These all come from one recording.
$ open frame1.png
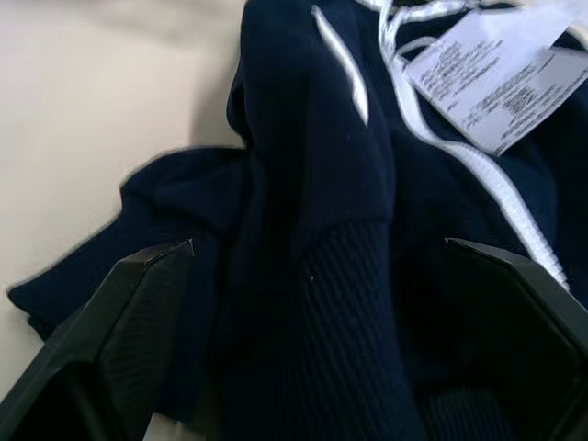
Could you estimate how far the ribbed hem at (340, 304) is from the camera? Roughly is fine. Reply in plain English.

The distance from the camera to the ribbed hem at (340, 304) is 8 centimeters.

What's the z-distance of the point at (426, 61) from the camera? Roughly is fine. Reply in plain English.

Seen from the camera, the point at (426, 61) lies at a depth of 19 centimeters.

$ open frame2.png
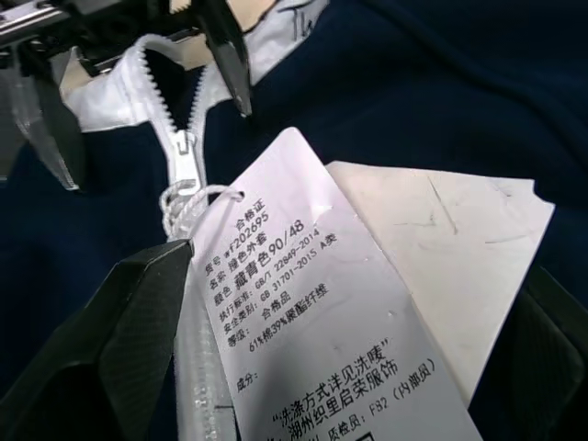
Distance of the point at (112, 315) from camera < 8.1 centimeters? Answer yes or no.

yes

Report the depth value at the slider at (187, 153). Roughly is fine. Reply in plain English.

The slider at (187, 153) sits 15 centimeters from the camera.

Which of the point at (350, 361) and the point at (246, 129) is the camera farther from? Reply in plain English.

Given the point at (350, 361) and the point at (246, 129), the farther one from the lens is the point at (246, 129).

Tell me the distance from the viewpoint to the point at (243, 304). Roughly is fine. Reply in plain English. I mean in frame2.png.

In camera coordinates, the point at (243, 304) has a depth of 10 centimeters.

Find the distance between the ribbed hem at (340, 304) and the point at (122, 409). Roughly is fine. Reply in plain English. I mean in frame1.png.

The real-world distance between the ribbed hem at (340, 304) and the point at (122, 409) is approximately 4 centimeters.

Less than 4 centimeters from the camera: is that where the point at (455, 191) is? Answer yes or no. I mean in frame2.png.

no

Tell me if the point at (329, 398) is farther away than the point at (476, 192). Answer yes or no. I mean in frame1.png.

no

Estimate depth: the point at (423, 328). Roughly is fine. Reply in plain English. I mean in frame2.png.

In camera coordinates, the point at (423, 328) has a depth of 7 centimeters.

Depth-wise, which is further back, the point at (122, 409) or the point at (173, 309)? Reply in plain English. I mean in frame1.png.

Comparing the point at (173, 309) and the point at (122, 409), the more distant object is the point at (173, 309).

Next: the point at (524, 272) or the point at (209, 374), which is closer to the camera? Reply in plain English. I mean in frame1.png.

Of the point at (524, 272) and the point at (209, 374), the lower depth value goes to the point at (524, 272).

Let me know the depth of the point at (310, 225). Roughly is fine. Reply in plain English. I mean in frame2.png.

The distance between the camera and the point at (310, 225) comes out to 10 centimeters.

